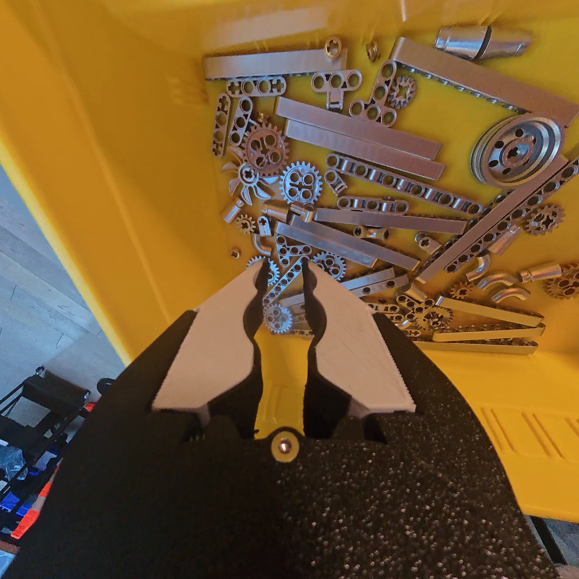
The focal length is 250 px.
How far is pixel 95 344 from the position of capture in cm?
149.4

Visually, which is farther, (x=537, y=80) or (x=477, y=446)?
(x=537, y=80)

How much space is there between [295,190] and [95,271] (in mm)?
107

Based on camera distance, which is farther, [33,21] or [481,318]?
[481,318]

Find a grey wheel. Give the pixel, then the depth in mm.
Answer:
(518, 151), 117 mm

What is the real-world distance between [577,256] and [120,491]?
9.07 inches

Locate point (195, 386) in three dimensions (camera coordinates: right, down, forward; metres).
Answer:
(-0.026, 0.027, 0.068)

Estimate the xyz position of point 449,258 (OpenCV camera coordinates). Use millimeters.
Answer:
(96, -19, 150)

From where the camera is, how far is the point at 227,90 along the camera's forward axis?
0.127 metres

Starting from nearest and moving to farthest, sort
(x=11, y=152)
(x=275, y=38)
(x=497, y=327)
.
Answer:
(x=11, y=152) → (x=275, y=38) → (x=497, y=327)

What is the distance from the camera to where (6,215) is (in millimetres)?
1086

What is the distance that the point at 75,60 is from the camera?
0.075 metres

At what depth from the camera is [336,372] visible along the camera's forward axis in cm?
7.3

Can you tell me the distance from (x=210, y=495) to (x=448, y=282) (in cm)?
17.7

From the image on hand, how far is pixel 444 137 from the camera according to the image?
125 millimetres

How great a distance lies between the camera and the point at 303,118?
0.411 ft

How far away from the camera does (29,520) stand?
4.583 ft

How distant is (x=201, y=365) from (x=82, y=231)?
0.060 m
